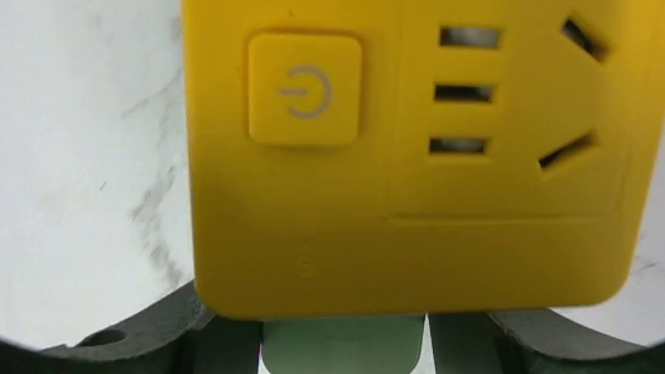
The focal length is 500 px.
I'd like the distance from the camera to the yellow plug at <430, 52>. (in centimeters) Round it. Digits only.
5

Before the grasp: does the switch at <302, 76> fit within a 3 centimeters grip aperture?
Yes.

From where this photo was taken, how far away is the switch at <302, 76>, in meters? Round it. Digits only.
0.05

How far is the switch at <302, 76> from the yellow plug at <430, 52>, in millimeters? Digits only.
14

